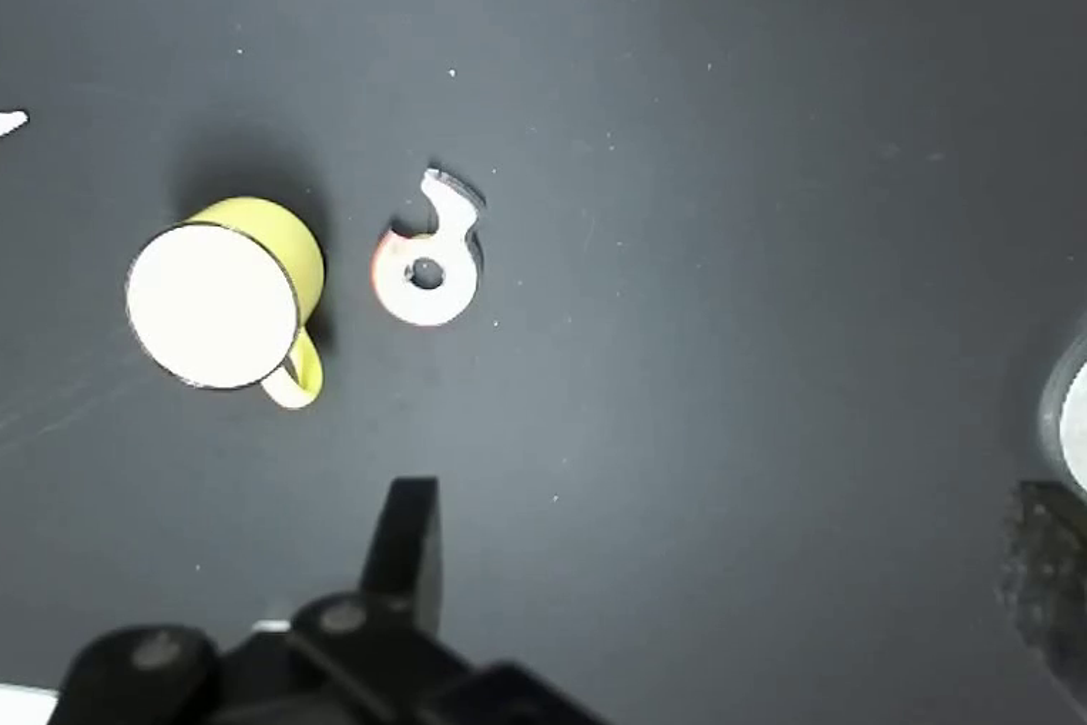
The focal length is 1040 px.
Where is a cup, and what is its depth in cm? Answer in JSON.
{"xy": [224, 278], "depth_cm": 55.1}
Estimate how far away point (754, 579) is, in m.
0.714
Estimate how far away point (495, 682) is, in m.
0.096
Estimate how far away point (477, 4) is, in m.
0.573
